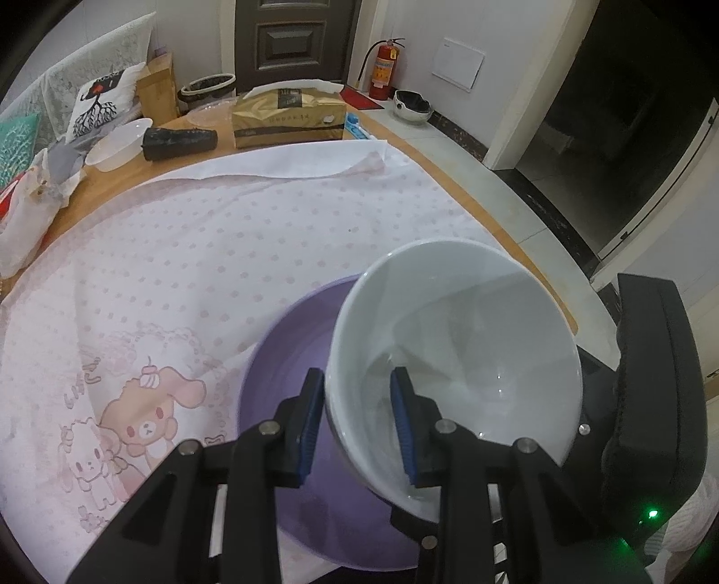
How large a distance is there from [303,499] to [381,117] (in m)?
1.797

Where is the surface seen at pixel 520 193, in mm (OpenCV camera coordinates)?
(904, -619, 1256)

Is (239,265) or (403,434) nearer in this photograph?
(403,434)

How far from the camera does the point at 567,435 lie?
0.091 m

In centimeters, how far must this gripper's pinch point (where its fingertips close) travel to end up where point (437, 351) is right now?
5.0

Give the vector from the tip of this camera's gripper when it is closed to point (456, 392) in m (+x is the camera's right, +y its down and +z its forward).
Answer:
(0.058, 0.017, 0.018)

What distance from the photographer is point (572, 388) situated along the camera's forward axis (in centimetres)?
10.0

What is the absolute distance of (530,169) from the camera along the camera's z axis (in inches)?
57.84

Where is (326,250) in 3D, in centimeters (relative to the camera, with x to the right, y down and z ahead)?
(-3.0, -5.0, 25.2)

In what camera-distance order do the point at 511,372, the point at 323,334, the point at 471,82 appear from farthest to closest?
the point at 471,82 → the point at 323,334 → the point at 511,372

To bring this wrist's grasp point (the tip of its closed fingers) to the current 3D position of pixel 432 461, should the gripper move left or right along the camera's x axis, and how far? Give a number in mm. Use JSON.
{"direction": "right", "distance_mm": 22}

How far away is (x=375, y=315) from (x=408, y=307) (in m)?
0.022

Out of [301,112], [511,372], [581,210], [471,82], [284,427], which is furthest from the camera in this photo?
[581,210]

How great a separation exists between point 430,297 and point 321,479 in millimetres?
132

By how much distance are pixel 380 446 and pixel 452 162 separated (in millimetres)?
1489

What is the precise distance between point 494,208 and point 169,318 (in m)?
1.318

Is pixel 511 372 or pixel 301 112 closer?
pixel 511 372

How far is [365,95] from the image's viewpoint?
1.584 metres

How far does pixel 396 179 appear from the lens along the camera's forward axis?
1.043 feet

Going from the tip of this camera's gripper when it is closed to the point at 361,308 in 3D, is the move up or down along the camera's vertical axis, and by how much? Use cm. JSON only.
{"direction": "up", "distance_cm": 3.3}

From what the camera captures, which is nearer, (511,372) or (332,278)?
(511,372)

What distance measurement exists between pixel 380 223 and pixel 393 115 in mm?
1629

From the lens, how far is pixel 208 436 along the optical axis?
0.524 feet

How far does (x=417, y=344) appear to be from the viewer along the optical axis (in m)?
0.145

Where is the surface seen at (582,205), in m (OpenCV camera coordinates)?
(1.668, -0.738, 1.443)

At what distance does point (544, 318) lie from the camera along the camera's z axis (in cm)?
11.8

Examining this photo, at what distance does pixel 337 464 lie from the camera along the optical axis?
0.160m
